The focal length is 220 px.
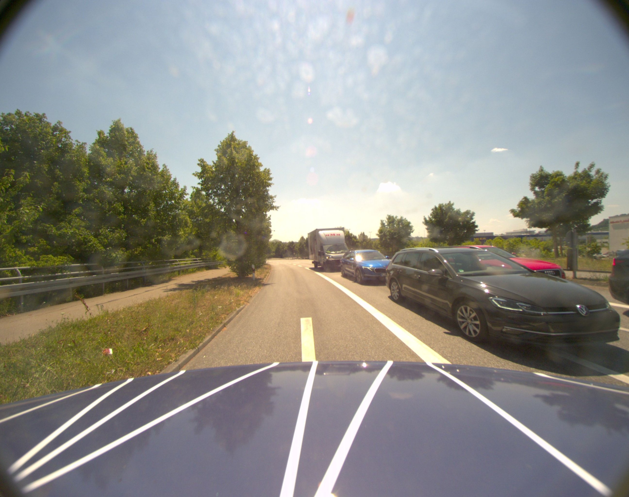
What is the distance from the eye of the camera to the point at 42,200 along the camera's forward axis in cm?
780

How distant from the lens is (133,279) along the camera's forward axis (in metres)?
10.2

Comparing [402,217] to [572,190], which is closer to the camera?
[572,190]

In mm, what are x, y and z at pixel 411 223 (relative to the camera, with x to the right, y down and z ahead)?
(18091, -5147, 41542)

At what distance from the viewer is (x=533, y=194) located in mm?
19955

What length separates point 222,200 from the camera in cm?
1155

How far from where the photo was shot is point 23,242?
6.63 metres

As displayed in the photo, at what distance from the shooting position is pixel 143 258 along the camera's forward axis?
41.2 ft

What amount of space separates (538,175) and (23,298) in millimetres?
32561

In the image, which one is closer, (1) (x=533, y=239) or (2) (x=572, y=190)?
(2) (x=572, y=190)

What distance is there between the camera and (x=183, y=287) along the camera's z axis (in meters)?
10.7

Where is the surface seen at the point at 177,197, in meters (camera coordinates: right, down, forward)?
(-8.10, -3.11, 12.89)

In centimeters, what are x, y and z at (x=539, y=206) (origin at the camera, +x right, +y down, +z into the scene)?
(1911, -375, 1884)

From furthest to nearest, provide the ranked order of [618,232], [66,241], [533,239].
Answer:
1. [618,232]
2. [533,239]
3. [66,241]

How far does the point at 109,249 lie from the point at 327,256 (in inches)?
450

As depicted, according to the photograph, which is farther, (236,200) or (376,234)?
(376,234)

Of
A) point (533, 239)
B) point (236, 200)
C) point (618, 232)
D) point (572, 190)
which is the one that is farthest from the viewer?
point (618, 232)

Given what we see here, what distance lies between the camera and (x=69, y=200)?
8448 millimetres

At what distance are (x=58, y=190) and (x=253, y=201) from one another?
7486 millimetres

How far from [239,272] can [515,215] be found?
24688mm

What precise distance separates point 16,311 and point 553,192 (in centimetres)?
3147

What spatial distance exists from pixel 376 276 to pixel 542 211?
20199 millimetres

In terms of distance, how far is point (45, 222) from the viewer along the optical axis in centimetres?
773
